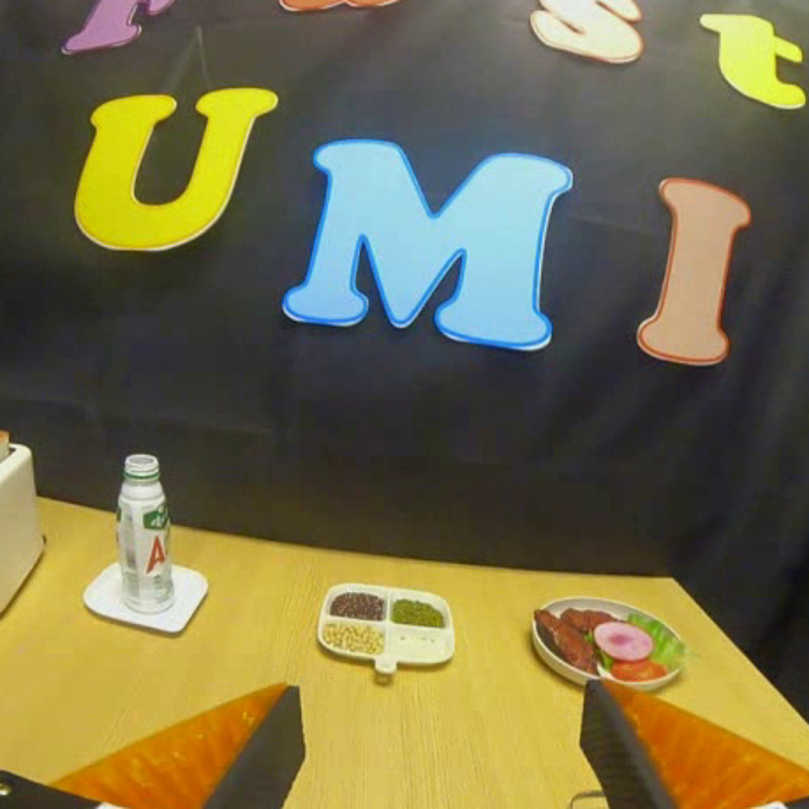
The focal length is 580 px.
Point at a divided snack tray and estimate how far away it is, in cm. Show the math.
Position in the image: (388, 626)
Edges: (318, 630), (455, 630)
Apparent span = 455 - 318 = 137 px
Physical span ≈ 15.9 cm
Distance = focal length × physical span / apparent span = 580 × 15.9 / 137 = 67.3 cm
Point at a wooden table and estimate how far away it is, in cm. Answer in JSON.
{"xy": [441, 760], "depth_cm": 45.1}
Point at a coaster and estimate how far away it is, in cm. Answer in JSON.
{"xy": [178, 605], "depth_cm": 60.5}
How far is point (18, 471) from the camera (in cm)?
55.3
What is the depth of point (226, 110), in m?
0.599
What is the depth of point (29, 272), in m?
0.659
